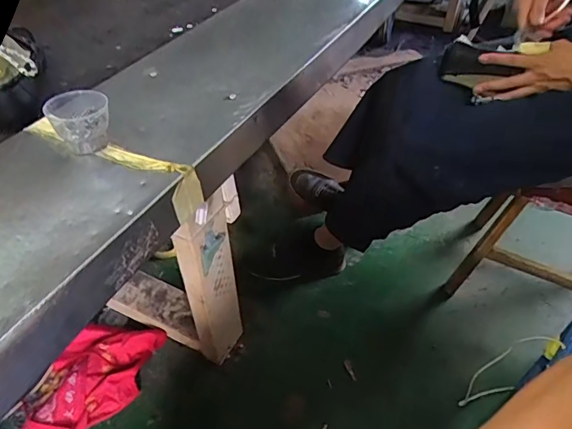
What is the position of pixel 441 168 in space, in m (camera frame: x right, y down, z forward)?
(0.284, -0.085, 0.860)

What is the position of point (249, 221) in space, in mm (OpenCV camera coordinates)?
(-101, 20, 1292)

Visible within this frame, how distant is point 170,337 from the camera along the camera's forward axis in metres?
1.079

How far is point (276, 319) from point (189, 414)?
295mm

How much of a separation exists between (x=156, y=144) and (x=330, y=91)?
129.4 cm

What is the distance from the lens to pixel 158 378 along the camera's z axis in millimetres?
1046

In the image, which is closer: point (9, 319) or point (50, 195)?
point (9, 319)

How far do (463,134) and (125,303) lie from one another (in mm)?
829

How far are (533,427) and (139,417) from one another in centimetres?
89.2

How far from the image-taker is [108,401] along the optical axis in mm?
1006

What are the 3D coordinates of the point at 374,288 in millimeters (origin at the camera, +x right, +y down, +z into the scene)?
(231, 195, 1236)

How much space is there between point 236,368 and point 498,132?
74.1cm

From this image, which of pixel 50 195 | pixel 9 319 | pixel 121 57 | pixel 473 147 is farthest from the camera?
pixel 473 147

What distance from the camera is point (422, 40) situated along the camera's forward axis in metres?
2.252

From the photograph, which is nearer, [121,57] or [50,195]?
[50,195]

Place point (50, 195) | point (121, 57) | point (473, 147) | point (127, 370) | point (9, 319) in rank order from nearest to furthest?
point (9, 319) < point (50, 195) < point (121, 57) < point (473, 147) < point (127, 370)

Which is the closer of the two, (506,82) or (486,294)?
(506,82)

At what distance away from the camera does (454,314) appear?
1.181 m

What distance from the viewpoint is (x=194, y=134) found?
551 millimetres

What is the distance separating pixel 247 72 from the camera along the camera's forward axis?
66.0cm

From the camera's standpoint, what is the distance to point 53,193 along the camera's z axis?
1.556 ft

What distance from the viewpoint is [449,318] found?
46.16 inches

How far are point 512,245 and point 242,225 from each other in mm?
797
